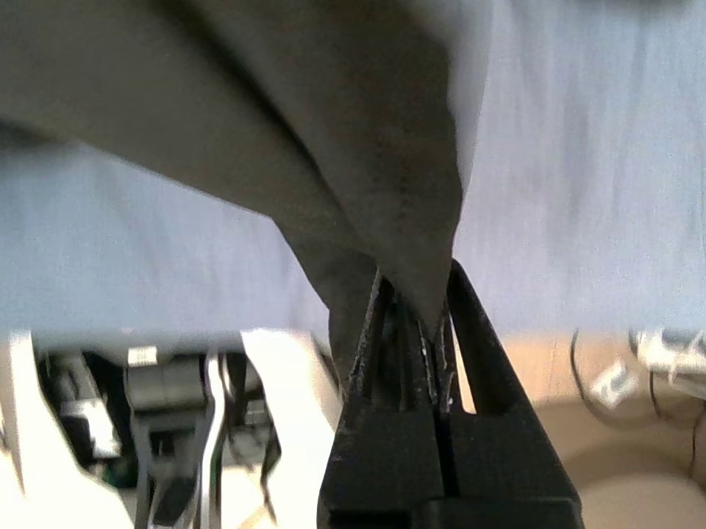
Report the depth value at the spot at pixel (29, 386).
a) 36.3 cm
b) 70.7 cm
b
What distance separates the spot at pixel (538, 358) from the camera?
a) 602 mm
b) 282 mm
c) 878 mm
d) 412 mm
c
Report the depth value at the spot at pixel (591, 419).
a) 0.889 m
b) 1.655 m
a
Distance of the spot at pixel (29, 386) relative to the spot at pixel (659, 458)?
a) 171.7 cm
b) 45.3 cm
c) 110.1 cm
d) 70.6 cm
c
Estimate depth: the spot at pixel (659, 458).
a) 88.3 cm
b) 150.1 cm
a
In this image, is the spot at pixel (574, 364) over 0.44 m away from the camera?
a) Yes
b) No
a
